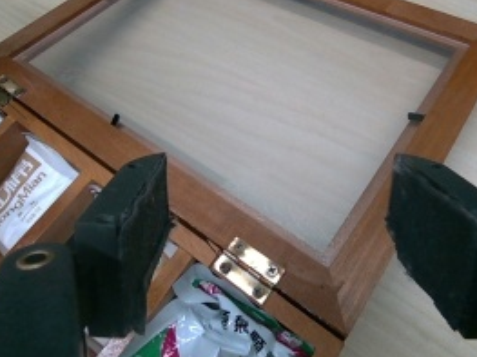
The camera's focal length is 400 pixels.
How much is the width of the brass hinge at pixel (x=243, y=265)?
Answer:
0.015 m
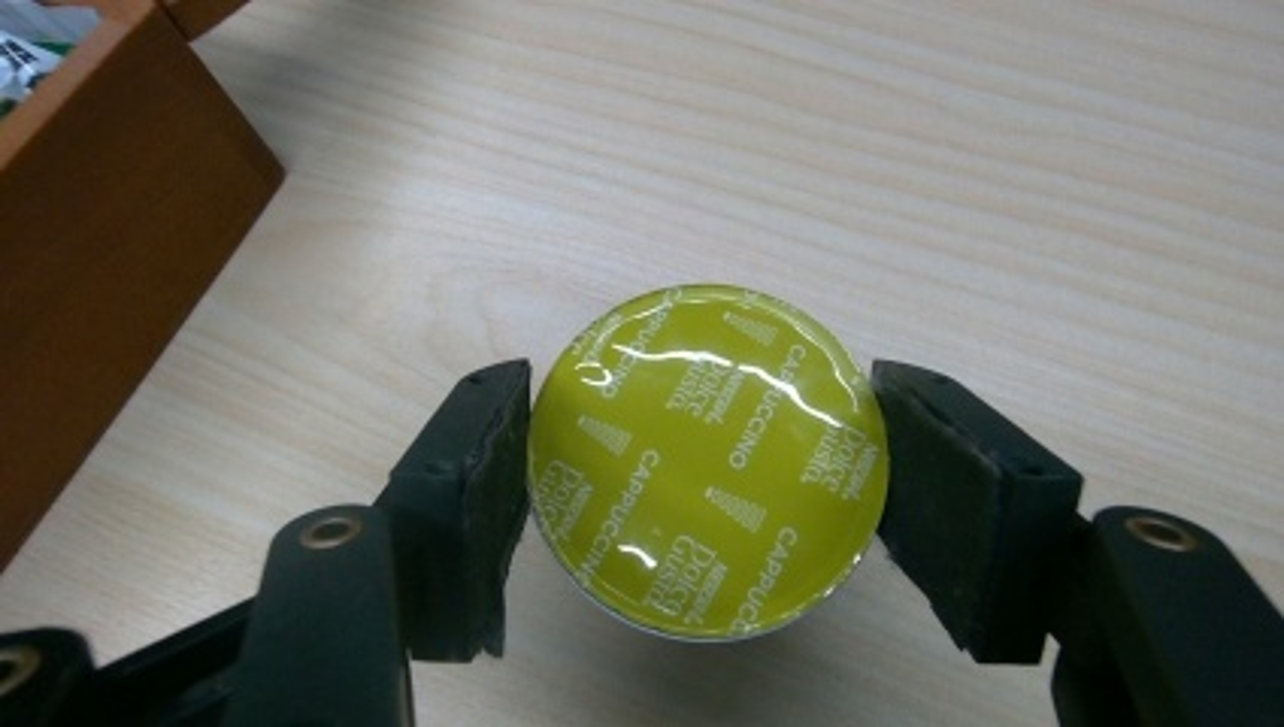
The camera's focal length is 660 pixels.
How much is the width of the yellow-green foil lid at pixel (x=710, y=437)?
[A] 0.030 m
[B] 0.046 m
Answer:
[B] 0.046 m
